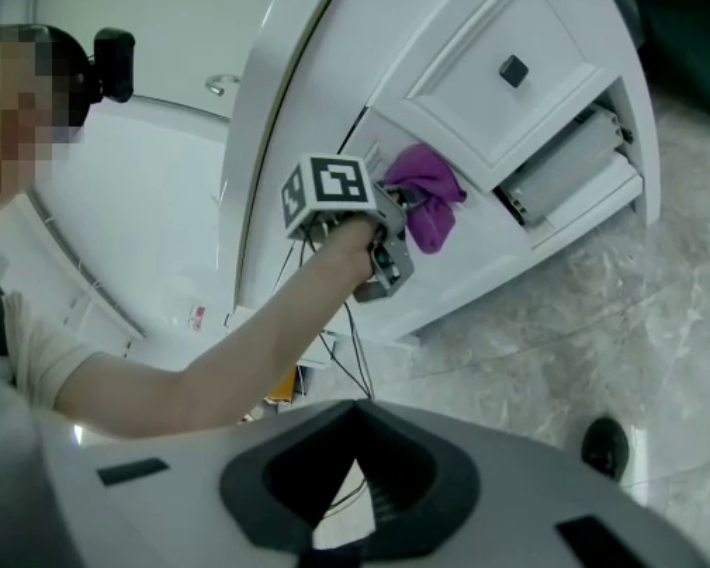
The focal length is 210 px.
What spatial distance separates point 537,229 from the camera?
0.364 metres

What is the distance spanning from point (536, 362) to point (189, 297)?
1.980m

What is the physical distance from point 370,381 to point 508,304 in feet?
2.734

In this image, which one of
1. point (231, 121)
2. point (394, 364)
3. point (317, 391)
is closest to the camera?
point (231, 121)

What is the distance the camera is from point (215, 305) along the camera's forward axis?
1454mm

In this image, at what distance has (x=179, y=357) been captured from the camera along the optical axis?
2959 millimetres

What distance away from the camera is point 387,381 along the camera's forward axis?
3.304 ft

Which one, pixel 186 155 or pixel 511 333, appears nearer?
pixel 511 333

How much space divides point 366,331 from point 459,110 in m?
0.674

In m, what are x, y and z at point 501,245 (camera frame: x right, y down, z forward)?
(0.304, -0.083, 0.393)

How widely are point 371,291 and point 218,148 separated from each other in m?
0.861

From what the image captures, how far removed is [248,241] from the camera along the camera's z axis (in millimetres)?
397

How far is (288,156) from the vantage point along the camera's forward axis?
0.874ft

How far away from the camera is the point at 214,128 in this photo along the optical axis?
0.666m

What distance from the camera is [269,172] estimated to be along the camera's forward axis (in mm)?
283

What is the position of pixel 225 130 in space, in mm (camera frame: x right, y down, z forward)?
(-525, -639, 692)

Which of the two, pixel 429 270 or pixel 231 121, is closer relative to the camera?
pixel 231 121
